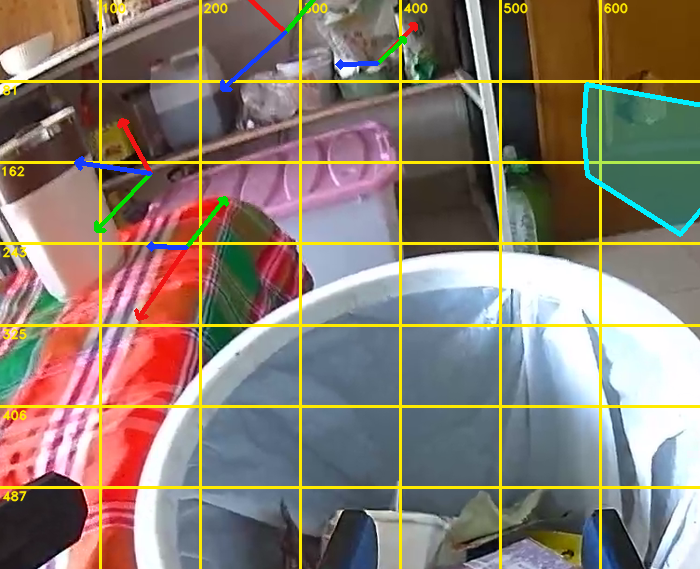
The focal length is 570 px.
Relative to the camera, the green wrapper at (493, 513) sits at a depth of 25.9 centimetres.
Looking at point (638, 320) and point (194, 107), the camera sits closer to point (638, 320).
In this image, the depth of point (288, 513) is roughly 26.9 centimetres.
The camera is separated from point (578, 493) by 28.0 centimetres.
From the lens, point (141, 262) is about 43.5 centimetres away.
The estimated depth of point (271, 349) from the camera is 29.8 centimetres.
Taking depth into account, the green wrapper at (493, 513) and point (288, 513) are 10.3 centimetres apart.
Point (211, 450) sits 26.0 centimetres from the camera.
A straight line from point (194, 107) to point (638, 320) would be 119.1 centimetres long.
